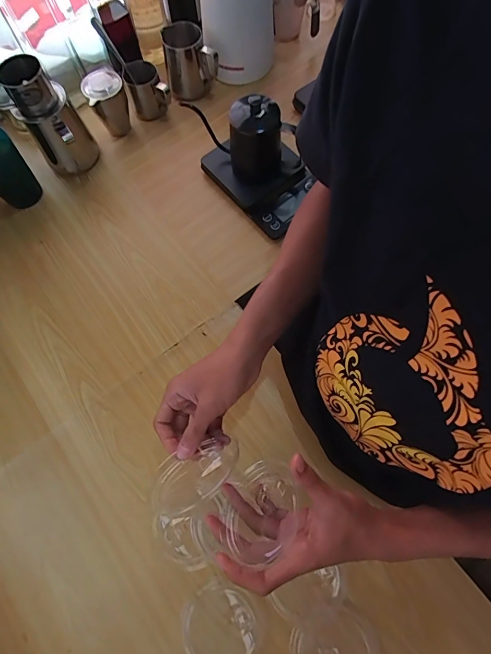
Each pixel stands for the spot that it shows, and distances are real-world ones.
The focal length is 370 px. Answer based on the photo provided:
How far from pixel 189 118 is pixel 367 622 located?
0.780 meters

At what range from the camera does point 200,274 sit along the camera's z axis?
1.900ft

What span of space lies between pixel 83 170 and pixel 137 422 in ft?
1.425

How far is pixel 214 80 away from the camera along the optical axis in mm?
666

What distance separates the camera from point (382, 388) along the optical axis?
0.325 meters

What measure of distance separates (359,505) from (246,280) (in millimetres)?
339

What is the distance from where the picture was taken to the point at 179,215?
611mm

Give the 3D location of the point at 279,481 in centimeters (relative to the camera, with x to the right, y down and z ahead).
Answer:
(3.4, 15.5, 37.3)

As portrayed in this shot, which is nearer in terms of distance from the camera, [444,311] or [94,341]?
[444,311]

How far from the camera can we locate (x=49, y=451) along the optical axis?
1.627ft

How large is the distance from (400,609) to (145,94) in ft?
2.705

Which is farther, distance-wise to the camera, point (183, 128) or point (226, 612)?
point (183, 128)

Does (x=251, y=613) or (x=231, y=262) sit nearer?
(x=251, y=613)

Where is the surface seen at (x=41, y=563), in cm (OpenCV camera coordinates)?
(-24.6, 28.5, 44.9)

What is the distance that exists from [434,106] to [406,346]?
0.228m

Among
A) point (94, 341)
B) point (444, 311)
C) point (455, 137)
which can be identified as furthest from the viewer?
point (94, 341)

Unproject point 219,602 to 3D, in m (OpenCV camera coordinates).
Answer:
(-0.031, 0.321, 0.434)

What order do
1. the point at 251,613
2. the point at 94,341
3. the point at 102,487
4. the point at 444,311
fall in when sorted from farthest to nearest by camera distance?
1. the point at 94,341
2. the point at 102,487
3. the point at 251,613
4. the point at 444,311

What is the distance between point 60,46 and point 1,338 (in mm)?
508

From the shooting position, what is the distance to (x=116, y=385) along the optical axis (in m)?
0.522

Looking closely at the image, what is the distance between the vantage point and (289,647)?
1.376 feet

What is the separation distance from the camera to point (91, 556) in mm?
453

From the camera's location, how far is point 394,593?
0.427m
